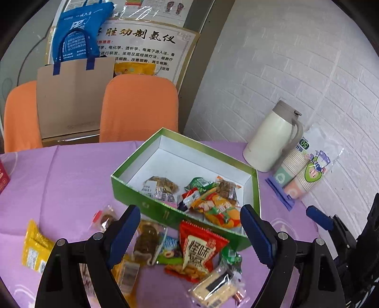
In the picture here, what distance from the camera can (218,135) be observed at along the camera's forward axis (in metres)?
0.837

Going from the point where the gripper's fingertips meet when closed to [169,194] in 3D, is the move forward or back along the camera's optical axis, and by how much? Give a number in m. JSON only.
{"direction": "forward", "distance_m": 0.122}

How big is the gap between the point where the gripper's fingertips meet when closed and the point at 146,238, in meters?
0.118

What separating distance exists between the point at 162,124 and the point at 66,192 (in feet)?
1.729

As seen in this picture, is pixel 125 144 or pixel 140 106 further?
pixel 140 106

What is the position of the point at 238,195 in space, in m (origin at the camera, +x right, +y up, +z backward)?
(0.131, -0.079, -0.372)

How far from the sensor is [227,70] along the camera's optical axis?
691 mm

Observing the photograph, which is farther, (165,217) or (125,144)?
(125,144)

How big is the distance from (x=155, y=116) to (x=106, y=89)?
0.261m

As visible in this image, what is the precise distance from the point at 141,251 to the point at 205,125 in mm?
871

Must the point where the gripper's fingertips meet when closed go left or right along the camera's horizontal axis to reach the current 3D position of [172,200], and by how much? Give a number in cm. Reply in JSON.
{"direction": "left", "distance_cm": 3.1}

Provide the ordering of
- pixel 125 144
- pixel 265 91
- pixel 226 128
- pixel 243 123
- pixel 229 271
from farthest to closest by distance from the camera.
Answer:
pixel 226 128
pixel 243 123
pixel 265 91
pixel 125 144
pixel 229 271

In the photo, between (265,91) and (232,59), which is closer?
(265,91)

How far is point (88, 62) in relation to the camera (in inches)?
15.69

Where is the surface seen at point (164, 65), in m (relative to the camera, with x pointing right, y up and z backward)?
(-0.164, 0.651, -0.759)

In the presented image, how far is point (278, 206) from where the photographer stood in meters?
0.387

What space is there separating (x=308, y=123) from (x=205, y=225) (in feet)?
1.617

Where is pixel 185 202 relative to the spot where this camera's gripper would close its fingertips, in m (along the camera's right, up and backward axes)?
(-0.008, -0.032, -0.133)

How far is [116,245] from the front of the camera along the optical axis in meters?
0.067

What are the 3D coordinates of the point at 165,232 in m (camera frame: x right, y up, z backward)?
(-0.043, -0.112, -0.229)

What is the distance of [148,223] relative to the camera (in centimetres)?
23.5

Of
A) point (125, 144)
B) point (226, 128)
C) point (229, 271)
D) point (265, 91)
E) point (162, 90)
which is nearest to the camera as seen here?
point (229, 271)

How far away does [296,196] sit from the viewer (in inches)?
14.80

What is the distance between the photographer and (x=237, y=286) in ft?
0.564

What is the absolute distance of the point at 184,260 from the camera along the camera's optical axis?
181 millimetres

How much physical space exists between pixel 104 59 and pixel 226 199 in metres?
0.731

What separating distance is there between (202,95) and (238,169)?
0.740 meters
